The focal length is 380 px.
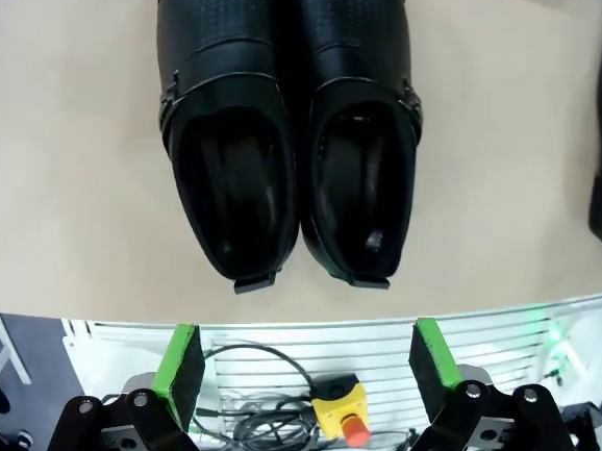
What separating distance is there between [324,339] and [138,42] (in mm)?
432

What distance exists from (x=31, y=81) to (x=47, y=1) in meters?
0.067

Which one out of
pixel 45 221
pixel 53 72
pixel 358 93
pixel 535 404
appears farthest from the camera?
pixel 45 221

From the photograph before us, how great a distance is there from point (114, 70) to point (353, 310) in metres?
0.292

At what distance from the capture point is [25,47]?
0.729 ft

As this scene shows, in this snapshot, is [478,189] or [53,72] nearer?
[53,72]

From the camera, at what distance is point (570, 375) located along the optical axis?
0.542 metres

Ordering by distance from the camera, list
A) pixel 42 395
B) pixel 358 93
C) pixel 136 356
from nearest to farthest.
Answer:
1. pixel 358 93
2. pixel 136 356
3. pixel 42 395

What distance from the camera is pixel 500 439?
0.094 meters

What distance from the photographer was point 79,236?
0.945 feet

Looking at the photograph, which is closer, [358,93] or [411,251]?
[358,93]

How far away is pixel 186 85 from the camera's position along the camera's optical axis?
173mm

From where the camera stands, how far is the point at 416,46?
0.259 metres

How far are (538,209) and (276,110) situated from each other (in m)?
0.296

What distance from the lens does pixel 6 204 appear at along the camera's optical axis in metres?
0.268

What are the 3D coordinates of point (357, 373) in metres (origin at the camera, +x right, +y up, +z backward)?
(0.086, -0.228, -0.544)

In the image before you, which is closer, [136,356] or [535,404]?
[535,404]

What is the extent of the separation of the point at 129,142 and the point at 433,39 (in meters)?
0.249

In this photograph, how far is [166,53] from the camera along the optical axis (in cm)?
19.4

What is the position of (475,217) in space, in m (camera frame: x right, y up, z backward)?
(0.160, 0.009, -0.320)

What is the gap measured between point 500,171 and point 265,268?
0.237 metres

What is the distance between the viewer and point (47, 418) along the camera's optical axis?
154.7cm

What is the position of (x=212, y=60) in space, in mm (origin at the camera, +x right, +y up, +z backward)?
(-43, 81, -169)
